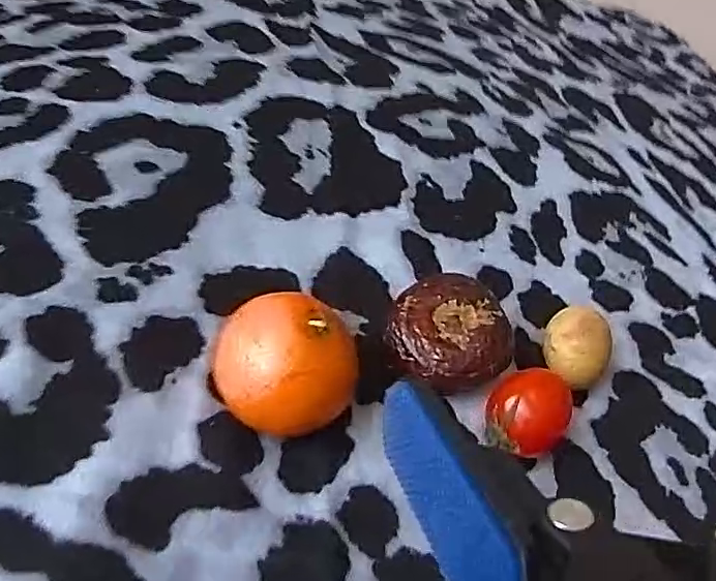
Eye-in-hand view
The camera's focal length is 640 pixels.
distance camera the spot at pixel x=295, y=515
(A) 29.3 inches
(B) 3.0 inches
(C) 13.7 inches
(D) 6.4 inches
D
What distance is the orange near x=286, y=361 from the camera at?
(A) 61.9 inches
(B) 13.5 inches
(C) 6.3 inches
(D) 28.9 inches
C
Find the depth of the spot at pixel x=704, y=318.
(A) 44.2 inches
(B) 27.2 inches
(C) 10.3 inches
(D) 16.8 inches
C
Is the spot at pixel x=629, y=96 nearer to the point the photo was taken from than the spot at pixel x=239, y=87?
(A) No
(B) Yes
A
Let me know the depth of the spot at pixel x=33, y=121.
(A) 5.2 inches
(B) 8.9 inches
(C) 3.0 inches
B
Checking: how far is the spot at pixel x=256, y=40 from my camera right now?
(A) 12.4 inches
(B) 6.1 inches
A
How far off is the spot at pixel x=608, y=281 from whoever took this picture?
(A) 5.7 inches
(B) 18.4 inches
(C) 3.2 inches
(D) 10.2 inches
D
